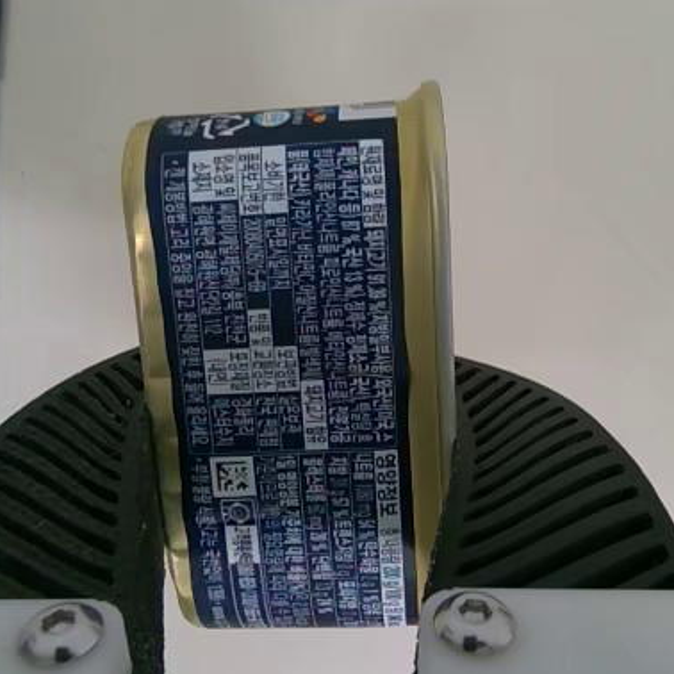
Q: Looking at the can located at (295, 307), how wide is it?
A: 4.4 cm
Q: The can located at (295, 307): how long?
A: 7.6 cm
